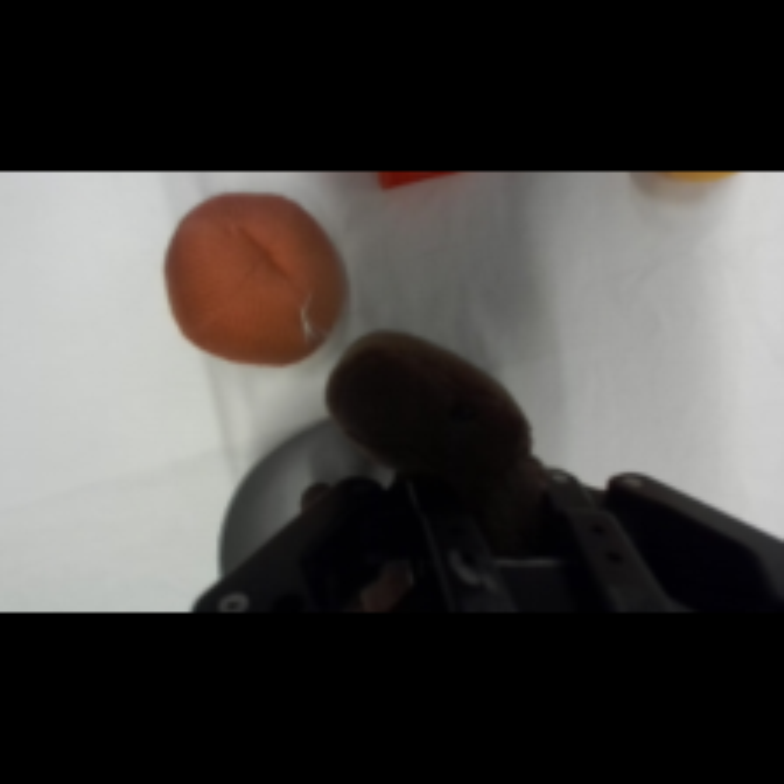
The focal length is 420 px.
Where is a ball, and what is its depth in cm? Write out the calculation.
Pixel: (253, 278)
Opposite edges: (166, 280), (344, 280)
Size in pixels = 344 - 166 = 178 px
Physical size ≈ 8.6 cm
Distance = focal length · physical size / size in pixels = 420 · 8.6 / 178 = 20.3 cm
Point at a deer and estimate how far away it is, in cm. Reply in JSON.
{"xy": [428, 411], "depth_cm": 12.5}
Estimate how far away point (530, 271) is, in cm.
25.5
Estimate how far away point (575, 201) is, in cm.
24.7
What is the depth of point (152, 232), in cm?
26.0
